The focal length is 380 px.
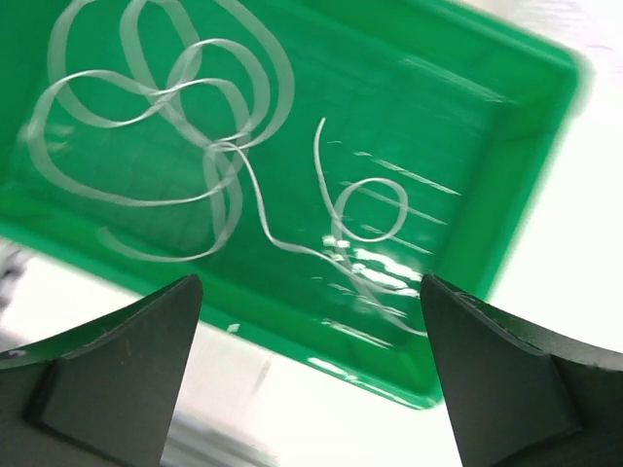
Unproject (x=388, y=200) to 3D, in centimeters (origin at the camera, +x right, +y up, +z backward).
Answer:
(5.8, 3.0, -29.5)

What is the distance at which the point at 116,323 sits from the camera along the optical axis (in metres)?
0.10

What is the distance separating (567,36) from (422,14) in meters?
0.13

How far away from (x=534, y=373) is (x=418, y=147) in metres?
0.24

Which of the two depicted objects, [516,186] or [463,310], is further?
[516,186]

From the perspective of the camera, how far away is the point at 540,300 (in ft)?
0.99

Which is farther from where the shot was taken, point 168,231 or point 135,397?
point 168,231

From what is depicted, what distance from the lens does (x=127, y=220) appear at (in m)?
0.29

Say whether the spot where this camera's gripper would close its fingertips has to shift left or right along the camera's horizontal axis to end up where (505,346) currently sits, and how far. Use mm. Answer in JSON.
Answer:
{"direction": "right", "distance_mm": 44}

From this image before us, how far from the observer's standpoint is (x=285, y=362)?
12.00 inches

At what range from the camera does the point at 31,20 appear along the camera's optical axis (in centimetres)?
26.2

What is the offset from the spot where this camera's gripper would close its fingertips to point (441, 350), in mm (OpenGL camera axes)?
(44, -20, 22)

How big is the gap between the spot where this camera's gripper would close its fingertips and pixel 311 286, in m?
0.15

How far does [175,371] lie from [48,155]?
0.834ft

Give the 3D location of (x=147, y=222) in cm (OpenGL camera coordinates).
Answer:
(-12.8, 1.3, -29.3)

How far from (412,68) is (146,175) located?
21.9 cm

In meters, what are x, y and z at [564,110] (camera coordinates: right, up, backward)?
(0.156, 0.081, -0.235)

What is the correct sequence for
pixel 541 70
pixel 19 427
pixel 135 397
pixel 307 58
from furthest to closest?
pixel 307 58 > pixel 541 70 > pixel 135 397 > pixel 19 427

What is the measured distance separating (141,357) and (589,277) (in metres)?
0.33

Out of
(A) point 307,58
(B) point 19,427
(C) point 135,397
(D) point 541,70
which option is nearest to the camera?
(B) point 19,427

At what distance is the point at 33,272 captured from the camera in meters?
0.30

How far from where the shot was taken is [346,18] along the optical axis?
0.905 ft

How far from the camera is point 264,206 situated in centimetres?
29.4

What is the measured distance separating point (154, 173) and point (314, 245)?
13.5cm

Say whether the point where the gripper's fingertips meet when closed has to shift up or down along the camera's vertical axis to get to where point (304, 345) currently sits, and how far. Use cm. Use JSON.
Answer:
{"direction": "down", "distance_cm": 5.1}

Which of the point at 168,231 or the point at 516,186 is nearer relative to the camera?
the point at 516,186

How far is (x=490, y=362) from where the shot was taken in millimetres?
92
